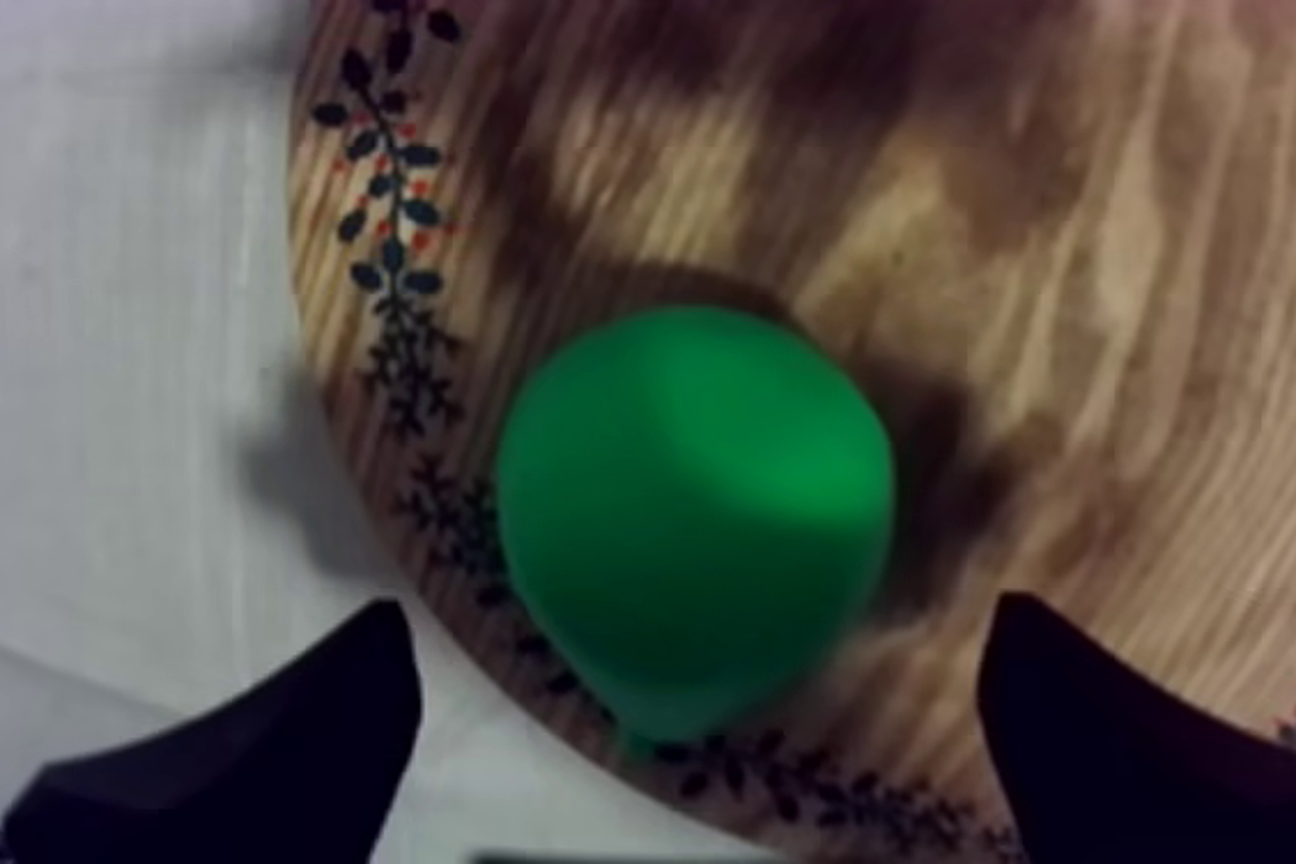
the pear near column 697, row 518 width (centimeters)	6.3
